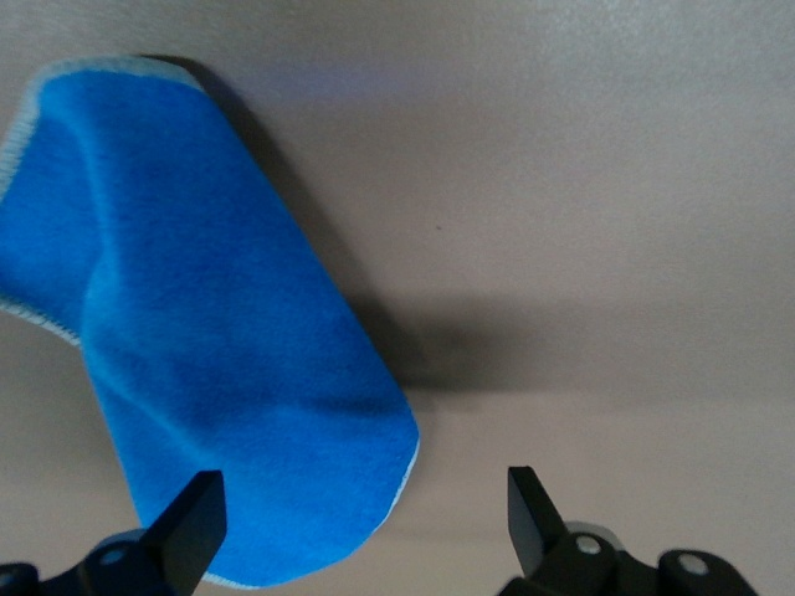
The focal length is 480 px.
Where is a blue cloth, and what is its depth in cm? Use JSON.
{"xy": [153, 247], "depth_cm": 14.3}
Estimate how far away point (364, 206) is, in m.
0.15
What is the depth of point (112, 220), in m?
0.14
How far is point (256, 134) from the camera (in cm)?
14.1
